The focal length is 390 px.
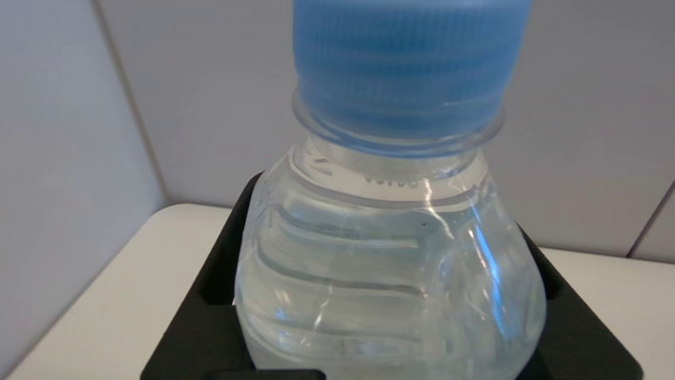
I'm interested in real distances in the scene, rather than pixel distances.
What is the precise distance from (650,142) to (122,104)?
0.382 m

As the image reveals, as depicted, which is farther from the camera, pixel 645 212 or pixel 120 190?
pixel 120 190

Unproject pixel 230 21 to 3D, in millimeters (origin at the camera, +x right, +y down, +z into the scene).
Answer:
(-71, -112, 260)

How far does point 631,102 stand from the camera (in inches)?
9.42

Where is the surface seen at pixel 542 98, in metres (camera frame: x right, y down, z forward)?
(0.131, -0.058, 0.249)

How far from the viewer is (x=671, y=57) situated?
0.222m

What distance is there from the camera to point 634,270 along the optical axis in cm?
30.0

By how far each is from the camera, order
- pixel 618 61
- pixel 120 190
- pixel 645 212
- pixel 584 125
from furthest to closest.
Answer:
pixel 120 190, pixel 645 212, pixel 584 125, pixel 618 61

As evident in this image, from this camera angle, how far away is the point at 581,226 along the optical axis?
0.298 metres

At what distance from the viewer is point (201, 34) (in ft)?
0.883

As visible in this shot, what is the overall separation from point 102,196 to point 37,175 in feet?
0.192

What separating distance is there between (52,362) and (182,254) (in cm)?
11.1

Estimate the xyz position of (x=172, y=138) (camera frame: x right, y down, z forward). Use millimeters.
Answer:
(-139, -43, 326)

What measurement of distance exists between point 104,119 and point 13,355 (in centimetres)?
17.0

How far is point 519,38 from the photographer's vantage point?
23.4cm

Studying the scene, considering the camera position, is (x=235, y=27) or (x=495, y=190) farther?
(x=495, y=190)

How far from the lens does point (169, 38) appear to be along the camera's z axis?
0.276 meters

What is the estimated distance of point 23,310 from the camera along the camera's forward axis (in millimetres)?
246

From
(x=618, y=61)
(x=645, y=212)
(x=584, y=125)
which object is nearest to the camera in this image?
(x=618, y=61)

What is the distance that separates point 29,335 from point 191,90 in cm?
20.0

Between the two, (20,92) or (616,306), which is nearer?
(20,92)

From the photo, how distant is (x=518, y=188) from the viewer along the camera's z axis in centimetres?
29.0

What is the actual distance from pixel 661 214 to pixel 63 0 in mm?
436
